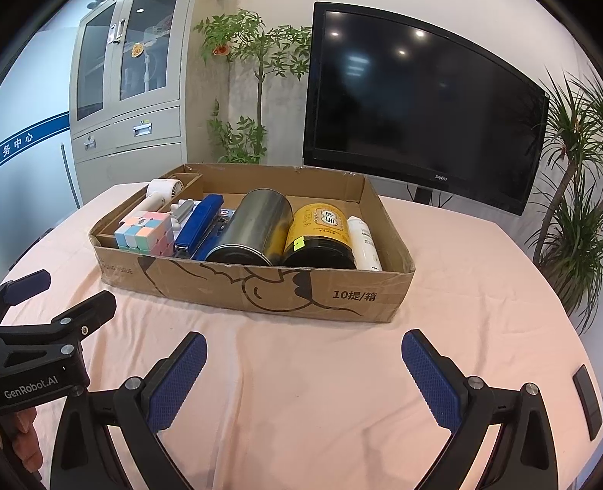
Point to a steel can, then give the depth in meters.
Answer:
(252, 227), 0.233 meters

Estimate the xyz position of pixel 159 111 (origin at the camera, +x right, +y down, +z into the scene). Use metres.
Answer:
(-0.550, -0.534, 0.694)

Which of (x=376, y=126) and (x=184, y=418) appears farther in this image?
(x=376, y=126)

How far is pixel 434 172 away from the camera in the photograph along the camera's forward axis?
0.773m

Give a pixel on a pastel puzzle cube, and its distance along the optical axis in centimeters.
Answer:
[143,231], 20.9 centimeters

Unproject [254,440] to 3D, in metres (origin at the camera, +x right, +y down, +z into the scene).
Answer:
(-0.037, 0.149, 0.134)

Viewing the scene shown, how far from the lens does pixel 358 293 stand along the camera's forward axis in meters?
0.210

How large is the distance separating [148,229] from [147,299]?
9.0 centimetres

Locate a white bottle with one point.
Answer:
[364, 243]

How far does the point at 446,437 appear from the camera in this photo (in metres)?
0.127

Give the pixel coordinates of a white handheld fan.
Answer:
[156, 195]

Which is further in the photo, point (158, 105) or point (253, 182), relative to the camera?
point (158, 105)

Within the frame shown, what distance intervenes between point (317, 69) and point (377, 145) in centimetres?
35.3

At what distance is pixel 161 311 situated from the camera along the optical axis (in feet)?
0.745

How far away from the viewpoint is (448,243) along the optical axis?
41.5 centimetres

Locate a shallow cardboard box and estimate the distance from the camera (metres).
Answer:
(341, 296), 0.212 metres

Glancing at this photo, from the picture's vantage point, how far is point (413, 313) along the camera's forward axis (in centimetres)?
25.7

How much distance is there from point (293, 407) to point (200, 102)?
3.297 feet

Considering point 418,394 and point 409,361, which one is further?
point 418,394

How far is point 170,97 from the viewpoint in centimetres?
66.7

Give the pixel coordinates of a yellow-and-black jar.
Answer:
(318, 235)

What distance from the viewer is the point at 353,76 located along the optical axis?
657mm

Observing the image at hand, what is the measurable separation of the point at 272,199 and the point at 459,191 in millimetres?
848
